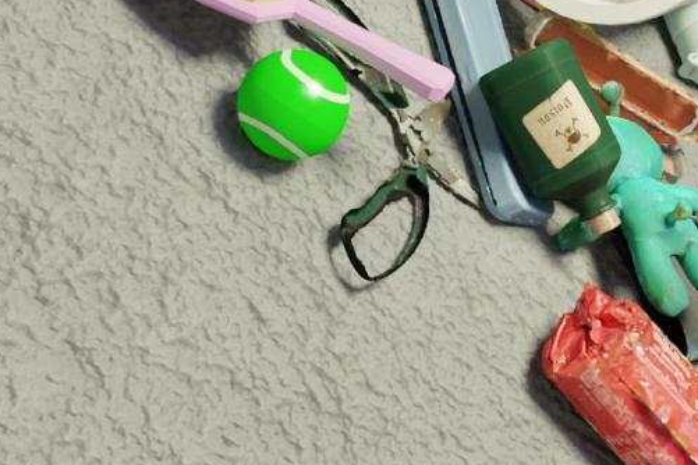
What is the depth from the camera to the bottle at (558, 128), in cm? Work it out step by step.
Edges: (521, 54), (600, 236)
Physical size across the view ≈ 13.4 cm
Size in the image = √((600 − 521)² + (236 − 54)²) = 198 px
Focal length ≈ 1280 px
Depth = focal length × physical size / size in the image = 1280 × 13.4 / 198 = 86.6 cm
